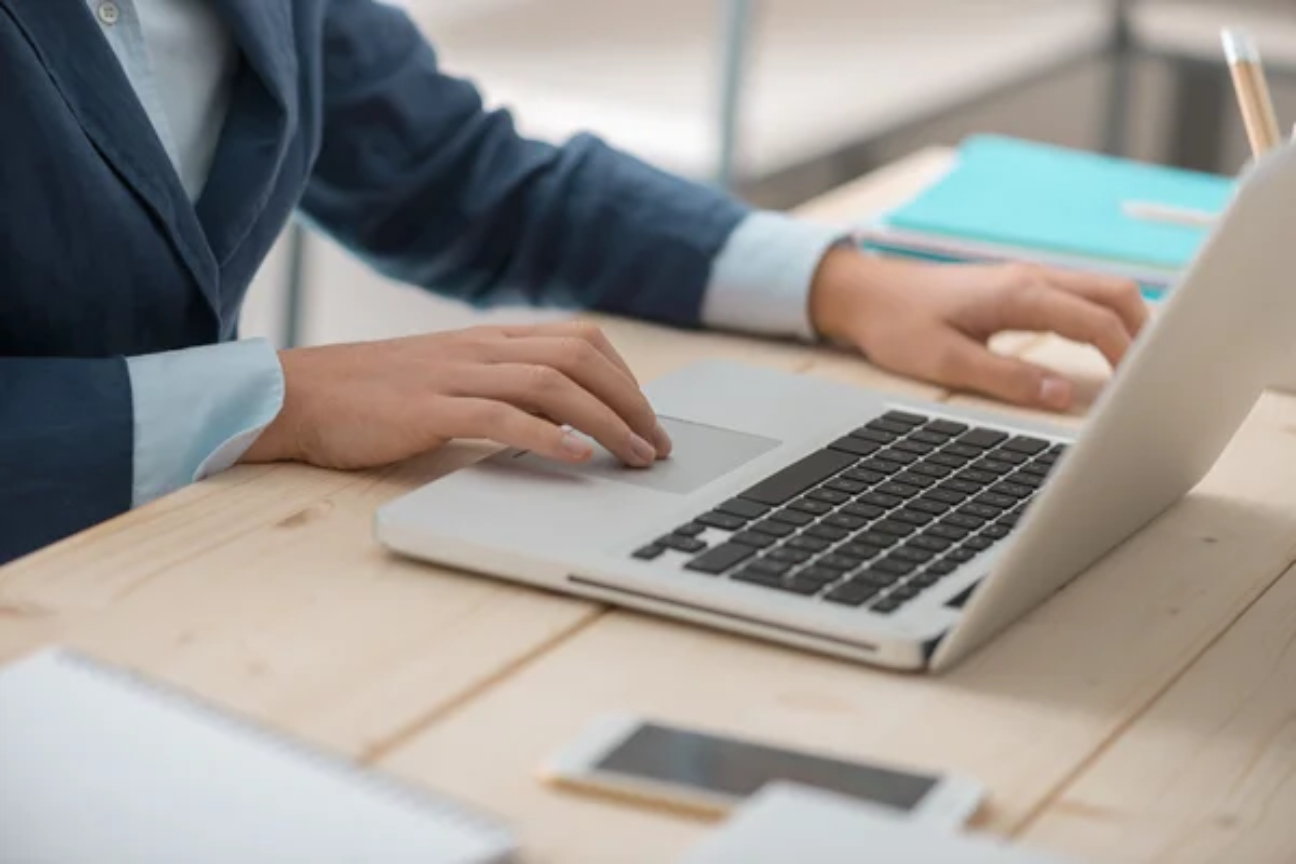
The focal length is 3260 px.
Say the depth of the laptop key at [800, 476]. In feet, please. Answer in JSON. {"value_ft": 4.5}
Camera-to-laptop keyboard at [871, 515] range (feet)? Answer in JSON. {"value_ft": 4.4}
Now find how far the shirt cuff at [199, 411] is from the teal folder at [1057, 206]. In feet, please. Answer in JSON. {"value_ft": 2.1}
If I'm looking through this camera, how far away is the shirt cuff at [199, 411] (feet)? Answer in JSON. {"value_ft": 4.6}
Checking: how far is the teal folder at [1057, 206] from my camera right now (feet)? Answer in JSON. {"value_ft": 6.1}
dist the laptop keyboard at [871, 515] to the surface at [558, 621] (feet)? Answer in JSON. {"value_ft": 0.5}
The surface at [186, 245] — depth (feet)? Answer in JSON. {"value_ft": 5.0}
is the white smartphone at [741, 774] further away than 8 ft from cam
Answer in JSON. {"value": false}
